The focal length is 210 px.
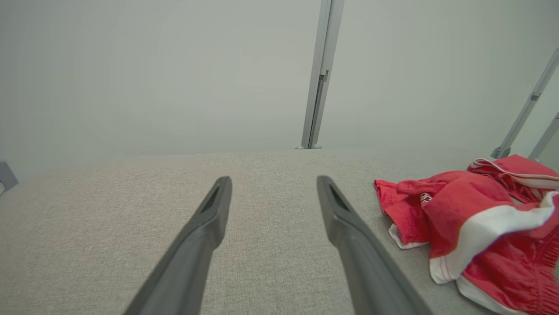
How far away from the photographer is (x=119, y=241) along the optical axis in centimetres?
22.8

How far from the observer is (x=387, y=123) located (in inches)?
31.97

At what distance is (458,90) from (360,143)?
0.423 m

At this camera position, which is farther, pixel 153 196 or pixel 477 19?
pixel 477 19

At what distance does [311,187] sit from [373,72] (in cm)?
55.8

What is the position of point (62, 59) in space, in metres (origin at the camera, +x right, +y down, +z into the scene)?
(-0.528, -0.230, 0.508)

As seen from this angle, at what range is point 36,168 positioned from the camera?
1.993ft

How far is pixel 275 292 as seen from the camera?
19.2 cm

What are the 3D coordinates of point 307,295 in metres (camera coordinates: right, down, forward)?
(0.028, 0.130, 0.192)

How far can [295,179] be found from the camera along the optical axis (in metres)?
0.351

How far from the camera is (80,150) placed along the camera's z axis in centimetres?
61.9

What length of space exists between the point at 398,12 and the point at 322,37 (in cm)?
24.3

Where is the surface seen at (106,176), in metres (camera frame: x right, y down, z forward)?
(-0.272, 0.039, 0.340)

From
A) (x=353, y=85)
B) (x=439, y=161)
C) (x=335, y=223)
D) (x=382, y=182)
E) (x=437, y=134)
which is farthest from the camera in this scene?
(x=437, y=134)

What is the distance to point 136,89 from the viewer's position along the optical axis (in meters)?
0.583

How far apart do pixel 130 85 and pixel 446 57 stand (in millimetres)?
1004

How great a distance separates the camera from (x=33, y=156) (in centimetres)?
59.2

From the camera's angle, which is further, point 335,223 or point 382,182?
point 382,182

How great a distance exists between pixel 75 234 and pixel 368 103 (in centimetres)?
80.5

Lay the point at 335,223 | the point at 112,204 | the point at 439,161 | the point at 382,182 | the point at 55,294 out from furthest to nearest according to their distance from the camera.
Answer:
the point at 439,161
the point at 382,182
the point at 112,204
the point at 55,294
the point at 335,223

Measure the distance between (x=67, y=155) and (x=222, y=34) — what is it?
57.3cm

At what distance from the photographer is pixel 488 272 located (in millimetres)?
189

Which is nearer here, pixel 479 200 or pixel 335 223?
pixel 335 223
